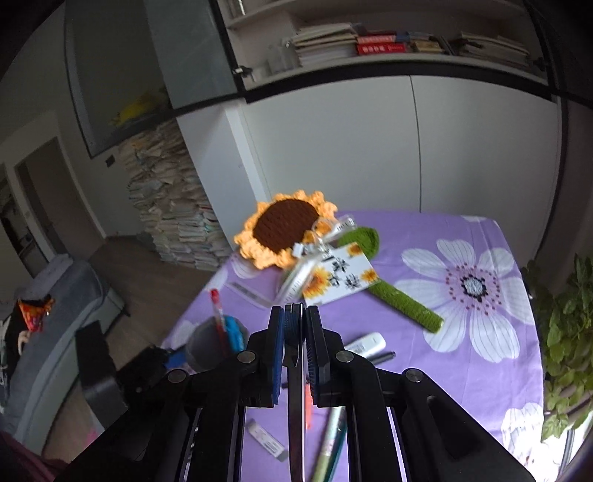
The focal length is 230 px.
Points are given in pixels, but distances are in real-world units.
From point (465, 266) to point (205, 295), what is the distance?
1.543 ft

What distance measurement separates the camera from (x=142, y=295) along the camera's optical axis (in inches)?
53.00

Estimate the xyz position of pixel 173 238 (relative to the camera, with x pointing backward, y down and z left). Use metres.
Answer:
(-1.338, -0.095, 0.788)

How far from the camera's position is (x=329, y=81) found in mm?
501

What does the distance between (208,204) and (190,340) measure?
923 mm

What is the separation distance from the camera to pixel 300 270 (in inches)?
12.89

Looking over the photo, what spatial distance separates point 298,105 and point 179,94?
0.38m

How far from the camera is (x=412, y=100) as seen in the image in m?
0.44

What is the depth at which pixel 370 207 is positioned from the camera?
0.70 m

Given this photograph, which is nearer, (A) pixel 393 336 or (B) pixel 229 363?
(B) pixel 229 363

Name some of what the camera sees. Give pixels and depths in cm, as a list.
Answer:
- thin dark pen (384, 357): 23.1 cm

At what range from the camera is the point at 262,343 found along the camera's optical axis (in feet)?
0.29

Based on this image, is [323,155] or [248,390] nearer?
[248,390]

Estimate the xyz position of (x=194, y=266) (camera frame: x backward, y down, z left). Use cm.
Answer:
(-143.4, 8.6, 67.6)

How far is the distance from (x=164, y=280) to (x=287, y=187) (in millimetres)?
1189

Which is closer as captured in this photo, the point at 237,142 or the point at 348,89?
the point at 348,89

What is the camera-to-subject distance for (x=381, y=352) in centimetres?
24.7

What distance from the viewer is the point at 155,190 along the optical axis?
1109 millimetres
